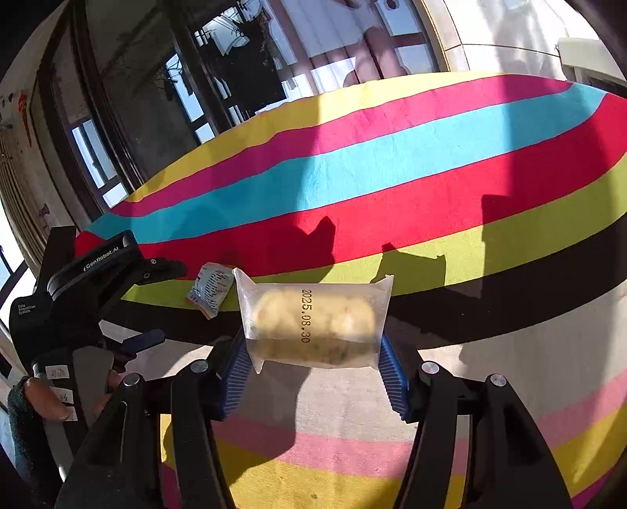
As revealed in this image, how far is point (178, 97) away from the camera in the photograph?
65.28 inches

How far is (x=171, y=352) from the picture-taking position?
8.51 inches

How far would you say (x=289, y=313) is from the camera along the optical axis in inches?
4.14

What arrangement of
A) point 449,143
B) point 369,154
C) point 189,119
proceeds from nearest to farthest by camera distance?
1. point 449,143
2. point 369,154
3. point 189,119

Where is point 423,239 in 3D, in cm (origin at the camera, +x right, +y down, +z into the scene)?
(8.9, -1.7, 18.5)

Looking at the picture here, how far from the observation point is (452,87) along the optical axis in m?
0.19

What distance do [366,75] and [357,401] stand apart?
2.278 feet

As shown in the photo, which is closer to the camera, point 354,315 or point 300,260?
point 354,315

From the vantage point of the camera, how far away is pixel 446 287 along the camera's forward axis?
0.16 metres

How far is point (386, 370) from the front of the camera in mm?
90

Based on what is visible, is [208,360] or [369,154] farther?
[369,154]

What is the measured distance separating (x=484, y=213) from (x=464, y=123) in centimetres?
10.6

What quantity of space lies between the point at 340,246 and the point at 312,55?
1.93 metres

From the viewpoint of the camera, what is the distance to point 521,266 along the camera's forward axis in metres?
0.12

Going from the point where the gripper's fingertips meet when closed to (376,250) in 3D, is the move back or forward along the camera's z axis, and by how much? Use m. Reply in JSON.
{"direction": "forward", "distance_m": 0.077}

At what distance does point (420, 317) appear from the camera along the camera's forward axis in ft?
0.50

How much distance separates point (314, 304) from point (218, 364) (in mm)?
48

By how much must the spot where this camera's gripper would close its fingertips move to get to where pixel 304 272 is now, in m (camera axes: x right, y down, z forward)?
(-0.012, -0.025, 0.099)

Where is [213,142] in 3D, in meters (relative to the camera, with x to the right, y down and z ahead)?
(-0.155, -0.178, 0.313)

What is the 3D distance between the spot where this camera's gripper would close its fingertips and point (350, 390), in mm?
51

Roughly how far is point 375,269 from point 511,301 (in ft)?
0.37

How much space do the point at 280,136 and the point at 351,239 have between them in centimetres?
16.2

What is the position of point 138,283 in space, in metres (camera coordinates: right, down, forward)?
(-0.136, 0.018, 0.150)

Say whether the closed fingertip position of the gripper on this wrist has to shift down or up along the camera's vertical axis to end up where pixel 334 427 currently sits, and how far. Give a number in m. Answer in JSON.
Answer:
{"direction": "down", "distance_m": 0.063}

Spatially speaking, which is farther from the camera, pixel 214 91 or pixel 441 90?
pixel 214 91

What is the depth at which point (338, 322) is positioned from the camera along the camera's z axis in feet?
0.33

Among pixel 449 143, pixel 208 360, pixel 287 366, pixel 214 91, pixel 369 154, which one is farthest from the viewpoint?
pixel 214 91
